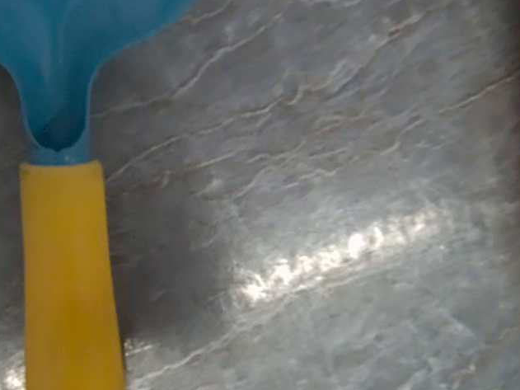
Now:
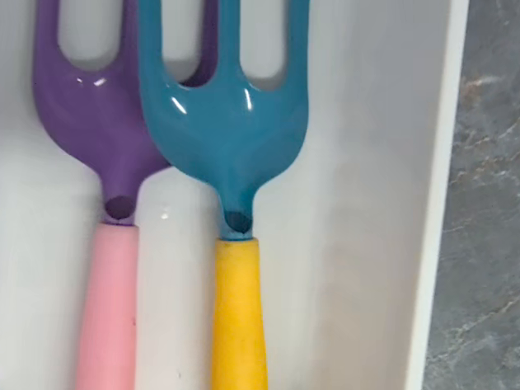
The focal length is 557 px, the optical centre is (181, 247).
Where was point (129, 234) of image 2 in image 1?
out of view
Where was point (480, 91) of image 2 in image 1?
out of view
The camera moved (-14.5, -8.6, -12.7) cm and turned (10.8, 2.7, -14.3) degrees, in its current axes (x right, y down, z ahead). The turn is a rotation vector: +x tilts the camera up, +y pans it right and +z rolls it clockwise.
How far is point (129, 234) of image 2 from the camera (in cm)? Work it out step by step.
In image 1: out of view, so can't triangulate
Estimated depth ≈ 21.2 cm
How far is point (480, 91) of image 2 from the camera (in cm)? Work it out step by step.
In image 1: out of view, so can't triangulate
Estimated depth ≈ 23.9 cm
